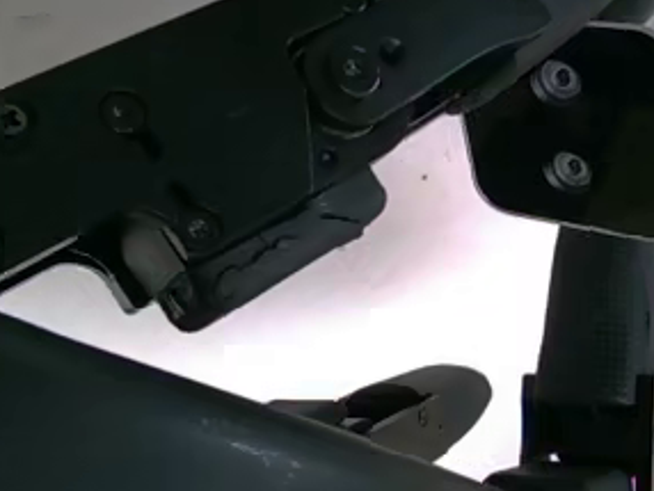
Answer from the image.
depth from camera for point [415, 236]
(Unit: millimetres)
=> Estimated at 286 millimetres.
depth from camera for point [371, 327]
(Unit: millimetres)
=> Estimated at 312 millimetres.
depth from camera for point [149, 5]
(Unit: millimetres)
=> Estimated at 179 millimetres.
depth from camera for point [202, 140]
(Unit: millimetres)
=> Estimated at 86 millimetres.
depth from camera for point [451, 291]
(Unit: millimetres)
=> Estimated at 325 millimetres.
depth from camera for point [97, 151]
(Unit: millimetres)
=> Estimated at 81 millimetres.
